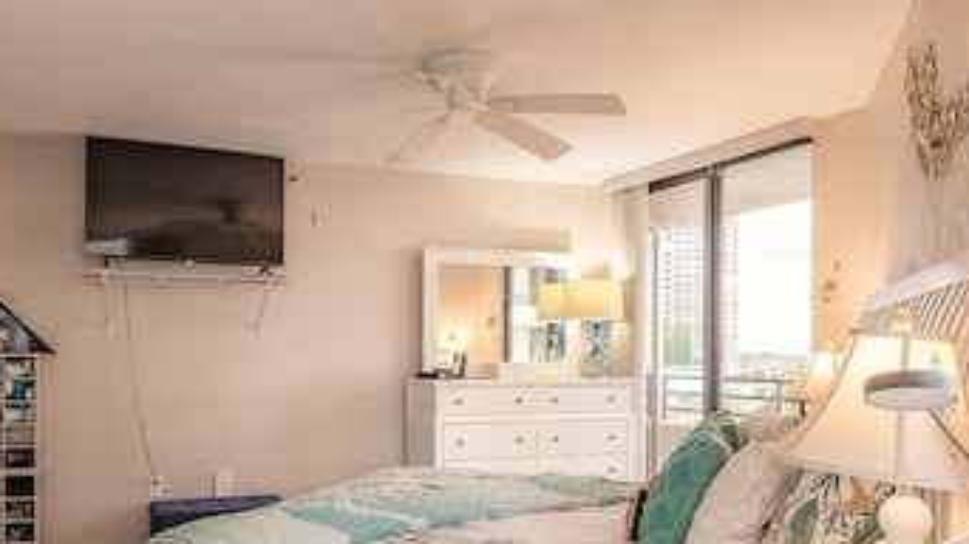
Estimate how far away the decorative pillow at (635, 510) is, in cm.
259.8
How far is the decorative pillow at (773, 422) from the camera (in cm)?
246.7
